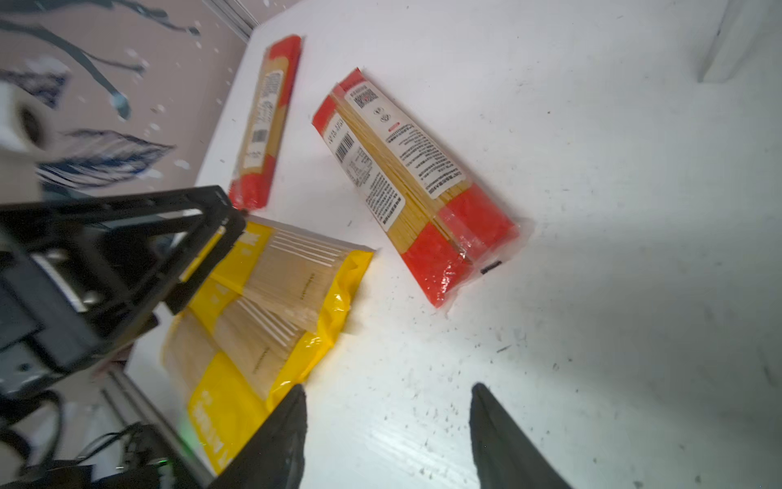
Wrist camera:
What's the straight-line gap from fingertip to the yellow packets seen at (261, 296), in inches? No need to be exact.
10 inches.
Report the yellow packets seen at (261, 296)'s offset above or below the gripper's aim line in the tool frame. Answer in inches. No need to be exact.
4 inches down.
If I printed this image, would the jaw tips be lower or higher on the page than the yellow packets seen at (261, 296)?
Lower.
